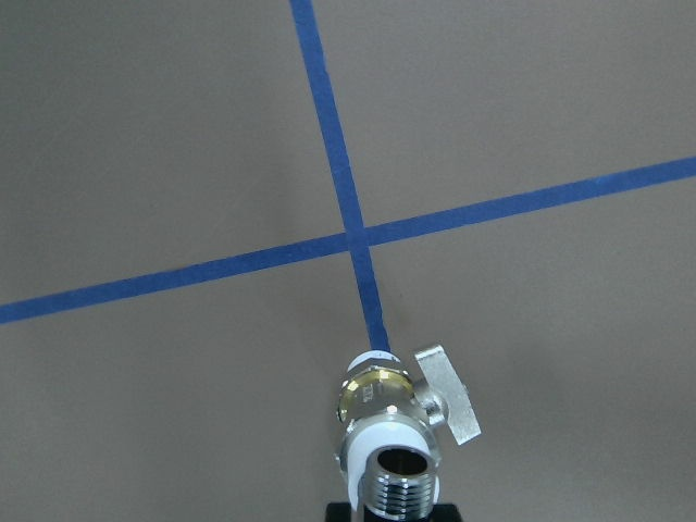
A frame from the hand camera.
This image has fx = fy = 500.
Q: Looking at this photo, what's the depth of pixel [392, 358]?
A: 26.1 cm or so.
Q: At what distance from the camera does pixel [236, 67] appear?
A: Around 24.0 cm.
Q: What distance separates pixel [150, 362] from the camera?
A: About 27.1 cm.
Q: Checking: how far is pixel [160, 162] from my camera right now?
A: The camera is 24.9 cm from pixel [160, 162].
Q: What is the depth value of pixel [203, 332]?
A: 26.7 cm, roughly.
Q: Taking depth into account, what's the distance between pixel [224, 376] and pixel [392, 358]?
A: Around 9.1 cm, point to point.
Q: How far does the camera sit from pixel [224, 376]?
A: The camera is 27.2 cm from pixel [224, 376].
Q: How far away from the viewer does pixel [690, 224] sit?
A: It's 25.3 cm away.
